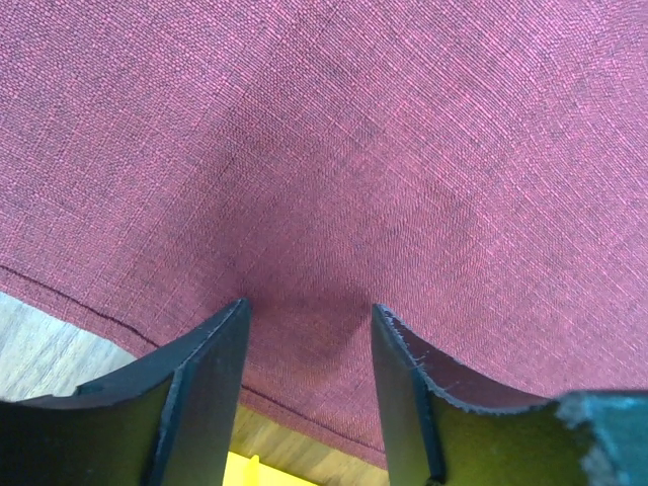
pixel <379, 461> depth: 0.195 metres
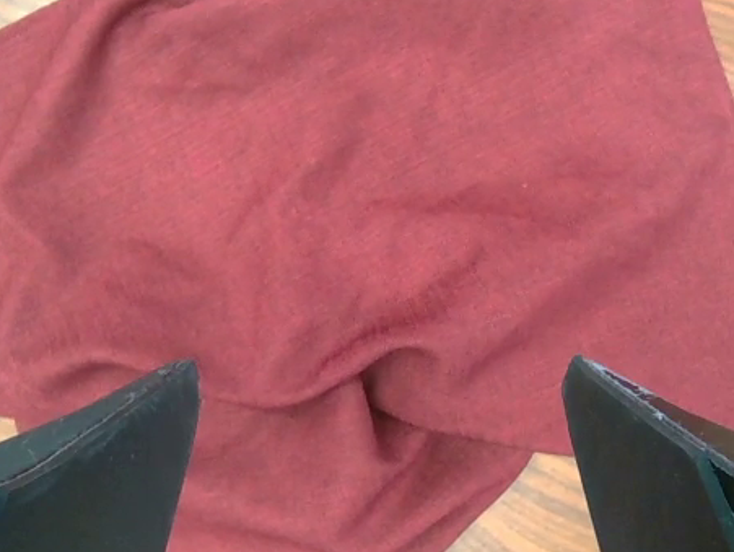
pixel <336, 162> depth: 0.345 metres
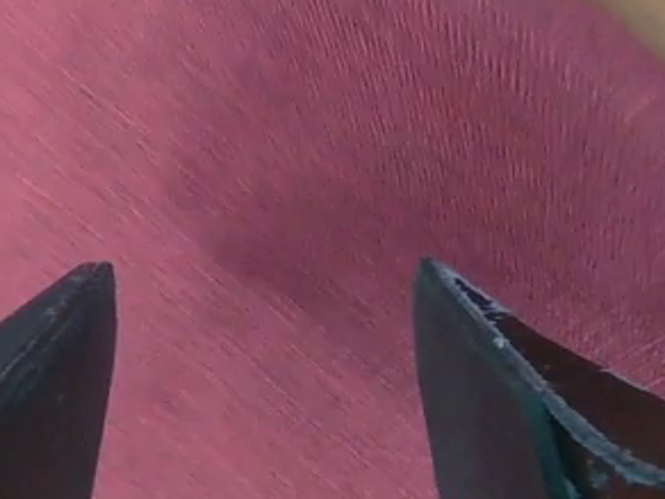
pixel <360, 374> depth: 0.179 metres
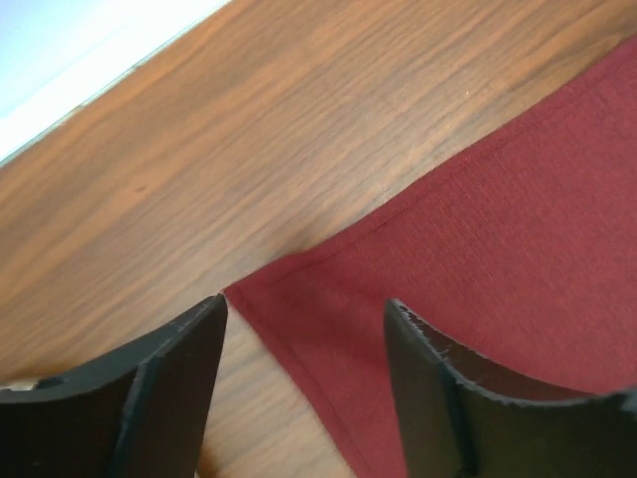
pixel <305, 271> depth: 0.224 metres
